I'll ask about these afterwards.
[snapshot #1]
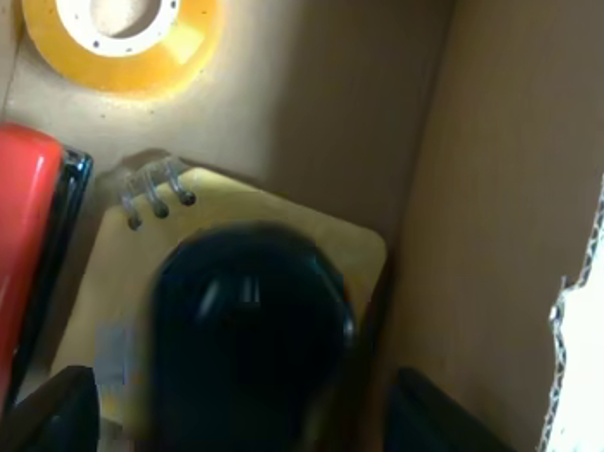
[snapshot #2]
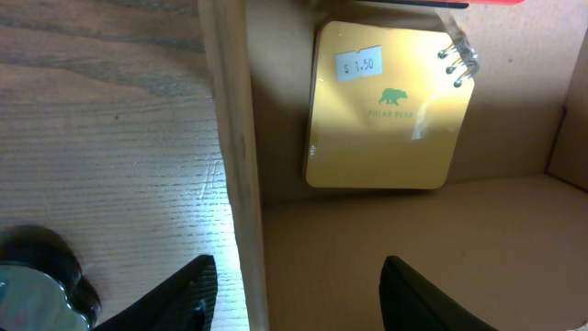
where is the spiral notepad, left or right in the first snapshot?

left

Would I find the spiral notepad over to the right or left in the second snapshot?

right

